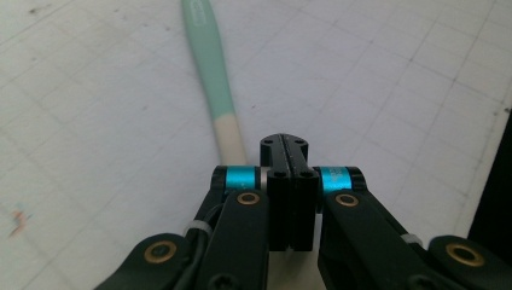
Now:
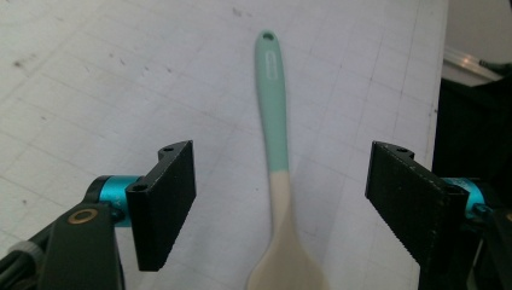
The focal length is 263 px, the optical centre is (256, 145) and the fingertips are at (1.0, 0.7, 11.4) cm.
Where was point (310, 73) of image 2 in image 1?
[329, 45]
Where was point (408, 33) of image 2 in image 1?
[482, 11]
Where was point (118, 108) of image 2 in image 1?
[104, 58]
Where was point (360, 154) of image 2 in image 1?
[372, 146]
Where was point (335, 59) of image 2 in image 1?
[365, 34]
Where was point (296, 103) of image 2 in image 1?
[300, 75]
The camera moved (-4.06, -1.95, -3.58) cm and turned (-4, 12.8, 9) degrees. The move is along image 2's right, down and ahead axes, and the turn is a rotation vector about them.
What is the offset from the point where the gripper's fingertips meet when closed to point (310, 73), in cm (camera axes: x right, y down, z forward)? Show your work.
Same point in image 1: (329, 45)
Lens distortion: small
With the camera's turn undone = (329, 45) rotated by (4, -12.8, -9) degrees = (252, 21)
Disparity in x = 252 − 310 = -58 px
Pixels from centre = 252 − 256 = -4 px
Depth = (focal length × move right − pixels from centre × move ahead) ÷ disparity = (263 × (-4.06) − (-4) × (-3.58)) ÷ (-58) = (-1067.78 − 14.32) ÷ (-58) = -1082.1 ÷ (-58) = 18.7 cm
Right of the camera = (x − centre x) × depth ÷ focal length = (310 − 256) × 18.7 ÷ 263 = 3.8 cm
Down from the camera = (y − centre y) × depth ÷ focal length = (73 − 145) × 18.7 ÷ 263 = -5.1 cm
From the fingertips = (right, down, depth) − fingertips = (3.8, -5.1, 18.7) − (1.0, 0.7, 11.4) = (2.8, -5.8, 7.3) cm
Between the fingers? no
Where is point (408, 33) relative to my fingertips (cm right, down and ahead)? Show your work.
Same point in image 1: (482, 11)
Lens distortion: small
With the camera's turn undone = (482, 11) rotated by (4, -12.8, -9) degrees = (380, -19)
Disparity in y = -19 − 33 = -52 px
Pixels from centre = -19 − 145 = -164 px
Depth = (focal length × move down − pixels from centre × move ahead) ÷ disparity = (263 × (-1.95) − (-164) × (-3.58)) ÷ (-52) = (-512.85 − 587.12) ÷ (-52) = -1099.97 ÷ (-52) = 21.2 cm
Right of the camera ≈ 12.4 cm
Down from the camera ≈ -9.1 cm
From the fingertips = (right, down, depth) − fingertips = (12.4, -9.1, 21.2) − (1.0, 0.7, 11.4) = (11.4, -9.8, 9.8) cm
Between the fingers? no
